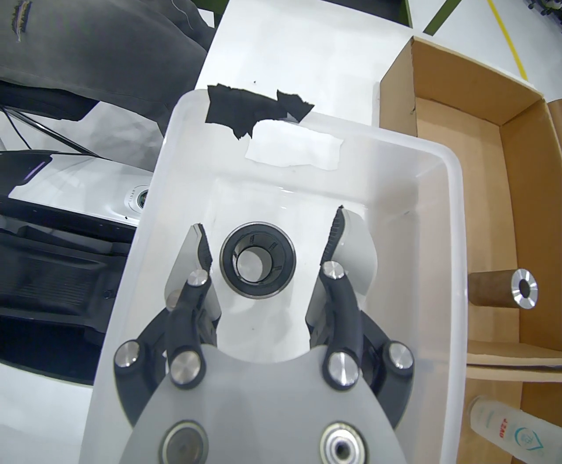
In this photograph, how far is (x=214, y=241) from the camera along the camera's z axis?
0.211m

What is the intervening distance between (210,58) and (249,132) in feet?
0.633

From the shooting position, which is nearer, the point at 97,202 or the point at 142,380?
the point at 142,380

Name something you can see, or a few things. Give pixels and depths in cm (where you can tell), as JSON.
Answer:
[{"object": "white label", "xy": [294, 146], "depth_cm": 16.6}, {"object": "cylinder", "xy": [501, 287]}, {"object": "clear plastic bin", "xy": [454, 247]}]

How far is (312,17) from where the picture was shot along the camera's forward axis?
0.990 ft

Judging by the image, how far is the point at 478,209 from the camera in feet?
0.816

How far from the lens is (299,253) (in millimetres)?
217

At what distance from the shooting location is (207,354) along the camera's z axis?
61 millimetres

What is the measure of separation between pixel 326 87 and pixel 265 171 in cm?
16.2

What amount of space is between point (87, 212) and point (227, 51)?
0.402 metres

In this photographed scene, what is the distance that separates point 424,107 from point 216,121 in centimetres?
29.4

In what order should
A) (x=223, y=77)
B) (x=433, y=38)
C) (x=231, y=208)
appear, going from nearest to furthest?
1. (x=231, y=208)
2. (x=223, y=77)
3. (x=433, y=38)

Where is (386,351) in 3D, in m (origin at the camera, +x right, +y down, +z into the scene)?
(0.038, 0.042, 0.068)

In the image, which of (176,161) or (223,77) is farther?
(223,77)

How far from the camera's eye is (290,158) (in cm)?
18.3

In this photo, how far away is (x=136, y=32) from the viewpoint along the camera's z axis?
31.8cm

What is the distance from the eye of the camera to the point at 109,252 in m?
0.494

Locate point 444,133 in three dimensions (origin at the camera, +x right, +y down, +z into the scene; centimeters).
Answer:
(23.3, -12.3, 27.0)
